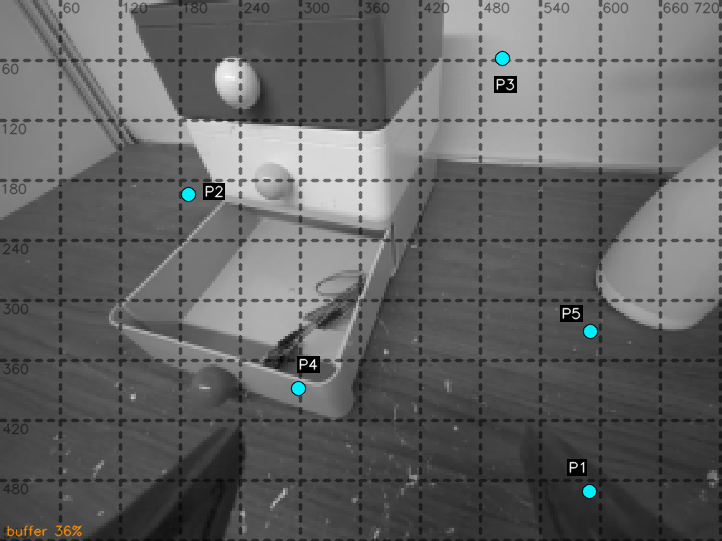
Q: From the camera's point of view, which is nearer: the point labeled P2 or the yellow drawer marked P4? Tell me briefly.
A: I'd say the yellow drawer marked P4.
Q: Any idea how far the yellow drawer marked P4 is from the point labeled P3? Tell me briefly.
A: Straight line: 44.0 cm.
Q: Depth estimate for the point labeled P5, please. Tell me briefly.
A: Depth: 26.0 cm.
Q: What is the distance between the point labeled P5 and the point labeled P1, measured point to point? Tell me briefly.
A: I'd say 24.9 cm.
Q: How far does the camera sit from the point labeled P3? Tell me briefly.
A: About 38.8 cm.
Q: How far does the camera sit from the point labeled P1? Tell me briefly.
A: Roughly 6.3 cm from the viewpoint.
